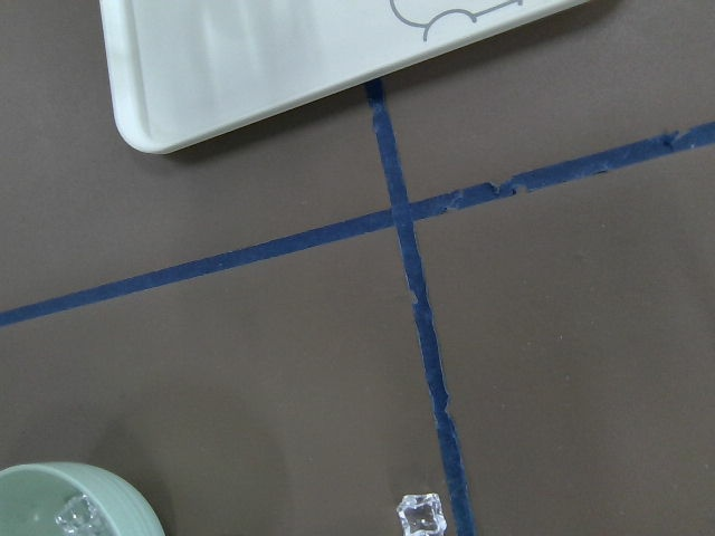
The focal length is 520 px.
Q: In terms of distance from the camera, by what margin does the point at [16, 150] exceed the point at [572, 57]? I need it in cm.
A: 11.8 cm.
Q: How far is the point at [428, 419] from where the picture was taken? I need it in cm.
A: 26.4 cm.
Q: Where along the depth axis is the point at [3, 316], counting from the camera? I need it in cm.
A: 36.5 cm.
Q: Next, the distance between the point at [428, 419] and the point at [572, 57]. I need it in cm.
A: 19.5 cm.
